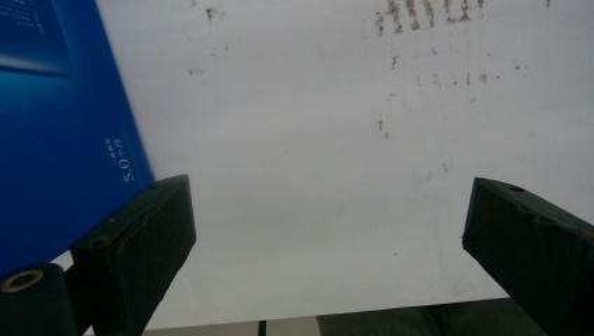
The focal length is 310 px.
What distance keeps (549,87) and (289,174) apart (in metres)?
0.194

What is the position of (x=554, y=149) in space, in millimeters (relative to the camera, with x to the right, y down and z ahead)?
(187, -14, 220)

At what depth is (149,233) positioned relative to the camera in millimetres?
70

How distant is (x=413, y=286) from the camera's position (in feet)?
0.845

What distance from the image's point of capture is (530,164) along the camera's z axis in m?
0.224

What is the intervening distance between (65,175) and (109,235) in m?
0.139

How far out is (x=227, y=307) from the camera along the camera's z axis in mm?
275

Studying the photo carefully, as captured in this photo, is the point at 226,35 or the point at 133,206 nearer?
the point at 133,206

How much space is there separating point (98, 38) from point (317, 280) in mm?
248

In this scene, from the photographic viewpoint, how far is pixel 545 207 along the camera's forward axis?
70 mm

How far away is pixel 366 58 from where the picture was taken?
0.212 metres

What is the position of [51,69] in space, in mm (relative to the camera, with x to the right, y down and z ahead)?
(-137, -55, 168)

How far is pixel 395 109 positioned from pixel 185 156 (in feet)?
0.538

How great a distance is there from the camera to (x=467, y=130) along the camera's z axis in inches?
8.69

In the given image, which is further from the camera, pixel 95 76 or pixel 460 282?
pixel 460 282

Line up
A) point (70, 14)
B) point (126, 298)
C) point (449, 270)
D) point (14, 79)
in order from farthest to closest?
point (449, 270) → point (70, 14) → point (14, 79) → point (126, 298)

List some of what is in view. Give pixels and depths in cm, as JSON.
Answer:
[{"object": "blue box", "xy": [56, 126], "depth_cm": 16.7}]

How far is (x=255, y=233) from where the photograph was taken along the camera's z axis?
25.4cm
